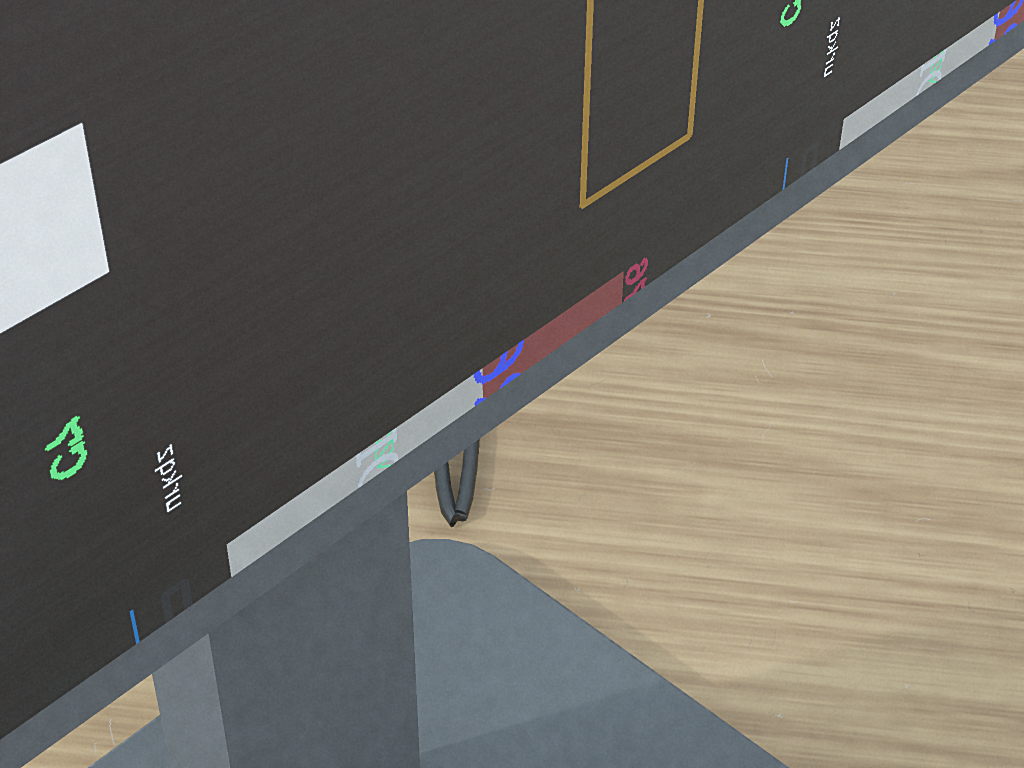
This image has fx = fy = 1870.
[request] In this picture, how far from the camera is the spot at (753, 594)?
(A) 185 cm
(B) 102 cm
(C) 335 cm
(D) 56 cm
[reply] (D)
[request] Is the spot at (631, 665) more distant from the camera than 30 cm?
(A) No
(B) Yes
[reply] (B)
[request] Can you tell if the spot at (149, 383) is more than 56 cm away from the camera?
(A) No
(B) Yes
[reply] (A)
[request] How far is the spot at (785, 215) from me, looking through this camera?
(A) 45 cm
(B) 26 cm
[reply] (A)
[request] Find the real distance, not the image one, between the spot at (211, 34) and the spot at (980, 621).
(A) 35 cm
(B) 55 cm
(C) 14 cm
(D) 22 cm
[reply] (A)
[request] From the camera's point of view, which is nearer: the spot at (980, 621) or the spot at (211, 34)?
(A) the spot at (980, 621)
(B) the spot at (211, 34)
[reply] (B)
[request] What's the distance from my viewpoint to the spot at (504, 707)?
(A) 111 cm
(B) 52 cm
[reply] (B)
